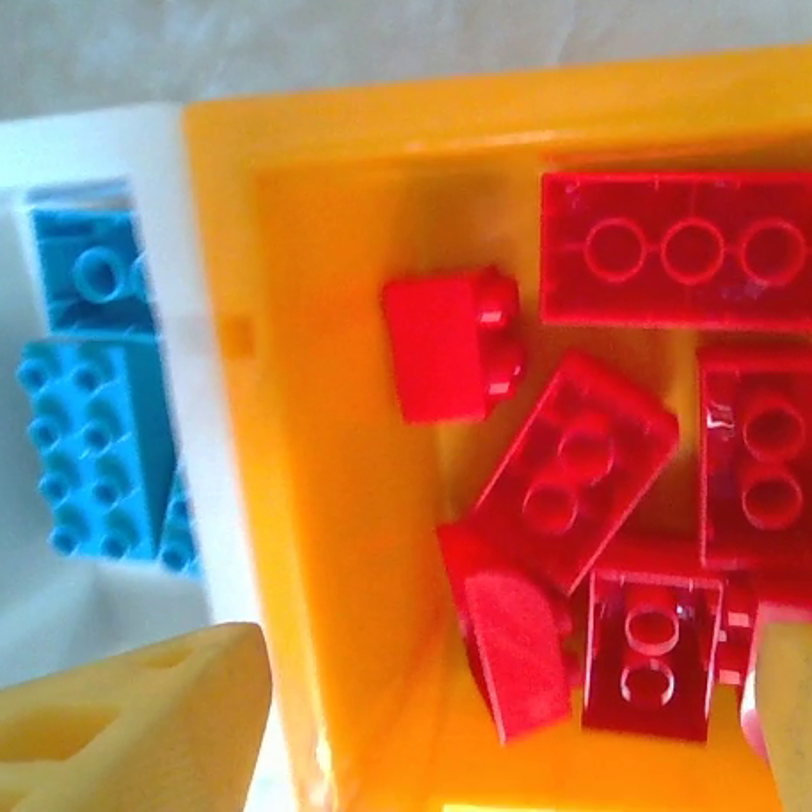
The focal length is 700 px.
Should a centred tool travel towards or away from the right side of the frame to grab the white bin at (11, 635)?
a: away from
b: towards
=> a
A hand reaching in from which edge of the photo is more likely to knock the orange bin at (279, 494), right or left?
a: left
b: right
=> a
Once the photo is flipped left to right, which side of the frame holds the orange bin at (279, 494), right or left?
a: left
b: right
=> b
